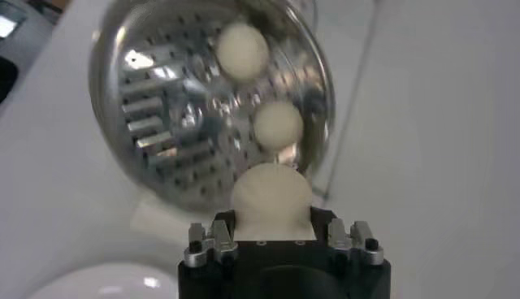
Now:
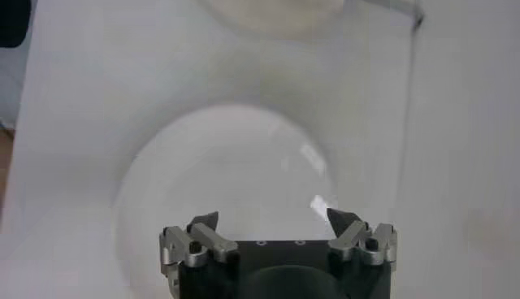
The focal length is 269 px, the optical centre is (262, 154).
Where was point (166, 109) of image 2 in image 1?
[69, 252]
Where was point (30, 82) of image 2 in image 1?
out of view
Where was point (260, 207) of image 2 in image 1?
out of view
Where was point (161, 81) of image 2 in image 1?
[71, 227]
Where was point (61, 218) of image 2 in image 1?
out of view
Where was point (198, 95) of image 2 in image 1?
[103, 241]
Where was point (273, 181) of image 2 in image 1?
out of view
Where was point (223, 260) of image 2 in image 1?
on the gripper
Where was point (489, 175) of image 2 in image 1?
out of view
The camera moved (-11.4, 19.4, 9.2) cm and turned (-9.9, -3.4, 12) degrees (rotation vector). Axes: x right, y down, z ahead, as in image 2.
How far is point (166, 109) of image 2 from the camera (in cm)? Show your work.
Match in image 1: (69, 252)
Lens distortion: small
Without the rotation = (69, 252) rotated by (9.9, 3.4, -12) degrees = (119, 232)
Shift in y = 232 - 109 = 123 px
Pixels from centre = 232 - 154 = 78 px
Depth = (focal length * move down - pixels from centre * move ahead) / shift = (269 * 19.4 - 78 * 9.2) / 123 = (5218.6 - 717.6) / 123 = 4501 / 123 = 36.6 cm
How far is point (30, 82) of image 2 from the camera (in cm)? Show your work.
Match in image 1: out of view, so can't triangulate
Estimated depth: about 30.6 cm
